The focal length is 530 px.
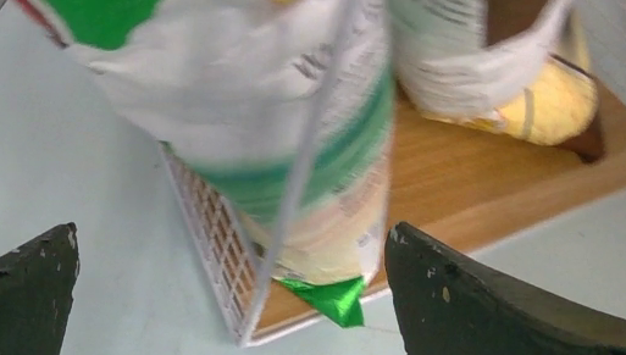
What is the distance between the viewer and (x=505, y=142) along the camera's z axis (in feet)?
1.099

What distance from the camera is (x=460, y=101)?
0.834ft

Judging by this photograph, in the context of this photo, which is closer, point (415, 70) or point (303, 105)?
point (303, 105)

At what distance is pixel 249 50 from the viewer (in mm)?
124

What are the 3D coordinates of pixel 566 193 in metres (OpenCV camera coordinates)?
(0.145, 0.009, 0.328)

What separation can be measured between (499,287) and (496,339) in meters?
0.013

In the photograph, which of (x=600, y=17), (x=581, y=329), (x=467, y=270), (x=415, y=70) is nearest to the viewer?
(x=581, y=329)

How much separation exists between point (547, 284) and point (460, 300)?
221mm

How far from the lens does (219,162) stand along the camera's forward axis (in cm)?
16.1

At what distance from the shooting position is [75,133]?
29.1cm

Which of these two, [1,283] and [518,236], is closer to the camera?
[1,283]

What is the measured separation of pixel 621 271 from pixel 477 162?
9.6 cm

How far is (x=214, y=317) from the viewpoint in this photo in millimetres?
253

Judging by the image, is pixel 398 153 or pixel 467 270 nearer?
pixel 467 270

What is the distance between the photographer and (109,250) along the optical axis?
0.850 feet

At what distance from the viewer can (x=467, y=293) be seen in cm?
10.3

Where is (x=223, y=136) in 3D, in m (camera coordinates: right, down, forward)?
(-0.026, -0.012, 0.150)

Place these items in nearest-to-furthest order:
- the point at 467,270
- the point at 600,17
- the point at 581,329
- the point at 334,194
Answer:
the point at 581,329, the point at 467,270, the point at 334,194, the point at 600,17

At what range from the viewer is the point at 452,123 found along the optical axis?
33.5cm

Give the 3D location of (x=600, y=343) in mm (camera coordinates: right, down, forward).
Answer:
(37, 21, 74)

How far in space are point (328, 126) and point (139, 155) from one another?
0.561ft

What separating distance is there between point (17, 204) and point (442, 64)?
22.0 cm

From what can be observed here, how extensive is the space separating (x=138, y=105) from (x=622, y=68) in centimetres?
34.3
